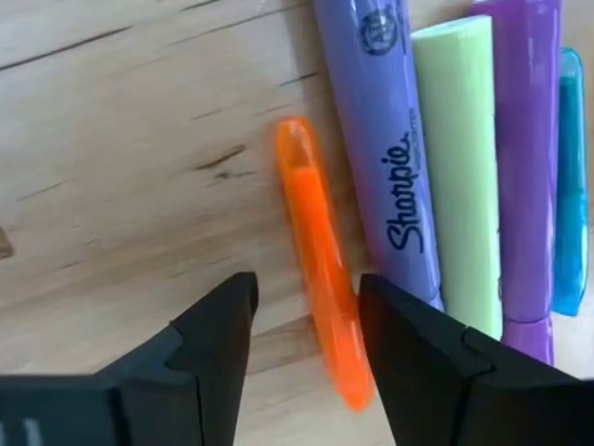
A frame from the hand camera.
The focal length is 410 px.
Prompt: For the gripper to line up with the green marker at pixel (452,44), what vertical move in the end effector's frame is needed? No need to be exact.
Response: up 62 mm

Prompt: Which gripper-frame move puts the fingers right at the purple marker at pixel (363,23)? No need to be exact.
Response: right 7 mm / up 66 mm / back 10 mm

Prompt: What's the distance from the claw tips to the orange marker at pixel (327,277)? No need to be exact.
Response: ~11 mm

Prompt: Relative to my gripper, is the green marker at pixel (452,44) on the left or the right?
Response: right

